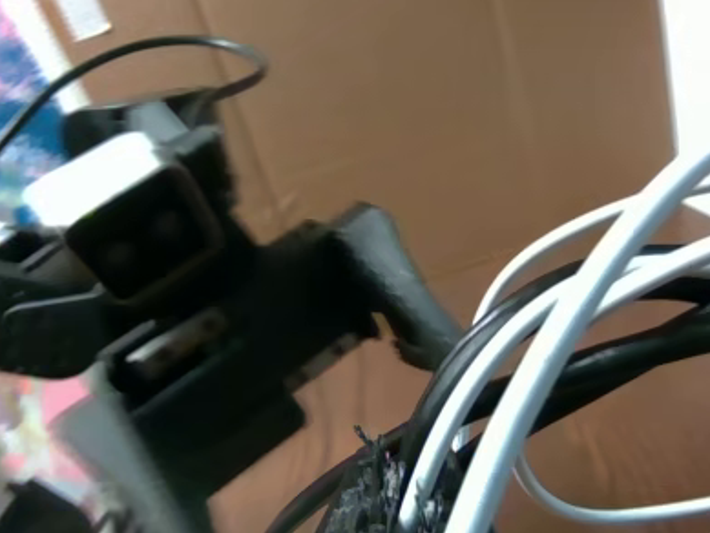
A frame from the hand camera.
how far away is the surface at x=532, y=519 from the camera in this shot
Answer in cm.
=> 45.7
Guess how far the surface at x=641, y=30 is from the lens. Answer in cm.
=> 81.8
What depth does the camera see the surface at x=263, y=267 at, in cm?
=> 23.0
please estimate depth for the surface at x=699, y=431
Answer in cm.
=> 47.9
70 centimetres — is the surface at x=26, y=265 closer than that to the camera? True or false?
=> True.
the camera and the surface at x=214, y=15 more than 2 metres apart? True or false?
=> False.
